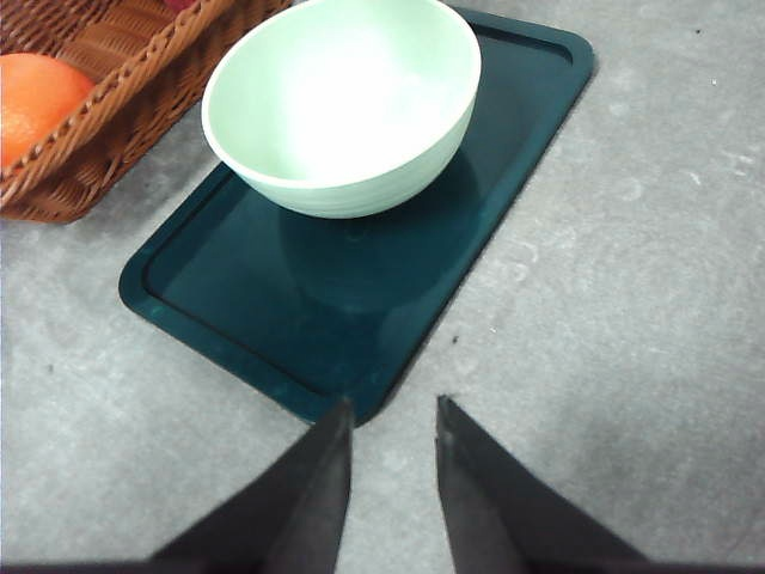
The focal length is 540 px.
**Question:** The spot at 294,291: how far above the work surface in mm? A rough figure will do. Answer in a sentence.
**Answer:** It's 0 mm up.

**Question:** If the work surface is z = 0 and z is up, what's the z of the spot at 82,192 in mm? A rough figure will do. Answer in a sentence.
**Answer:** It's 18 mm up.

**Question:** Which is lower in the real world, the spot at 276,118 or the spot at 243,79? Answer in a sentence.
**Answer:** The spot at 276,118 is lower.

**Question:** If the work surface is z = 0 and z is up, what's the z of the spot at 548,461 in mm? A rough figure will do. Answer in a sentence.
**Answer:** It's 0 mm up.

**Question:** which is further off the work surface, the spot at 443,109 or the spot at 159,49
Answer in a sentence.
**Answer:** It's the spot at 159,49.

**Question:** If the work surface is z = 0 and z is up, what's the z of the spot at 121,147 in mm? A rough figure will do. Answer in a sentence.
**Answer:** Its height is 19 mm.

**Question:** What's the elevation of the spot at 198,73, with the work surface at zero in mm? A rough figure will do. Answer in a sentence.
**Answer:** It's 21 mm up.

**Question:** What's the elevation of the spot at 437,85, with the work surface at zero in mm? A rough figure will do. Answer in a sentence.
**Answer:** It's 32 mm up.

